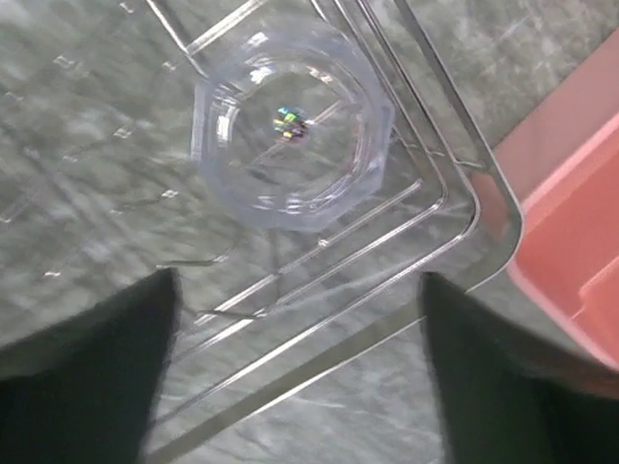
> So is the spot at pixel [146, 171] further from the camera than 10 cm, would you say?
Yes.
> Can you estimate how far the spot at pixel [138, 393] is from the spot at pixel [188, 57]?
19.7 cm.
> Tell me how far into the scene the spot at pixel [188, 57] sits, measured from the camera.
26.8 cm.
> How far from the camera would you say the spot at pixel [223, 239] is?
30.5 cm.
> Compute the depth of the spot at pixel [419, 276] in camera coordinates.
31.7 cm.
